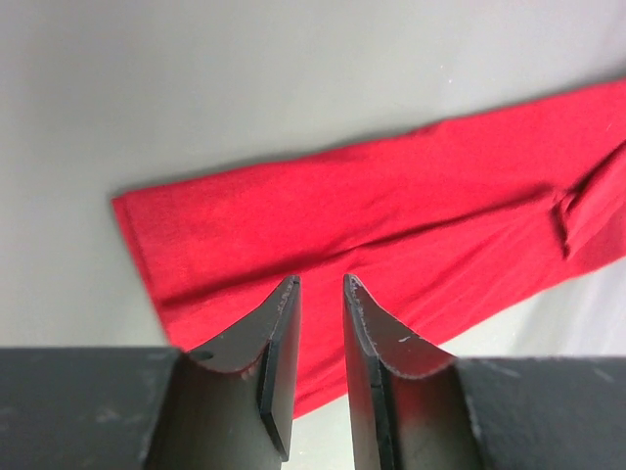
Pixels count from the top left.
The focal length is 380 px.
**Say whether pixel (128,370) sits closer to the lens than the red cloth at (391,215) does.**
Yes.

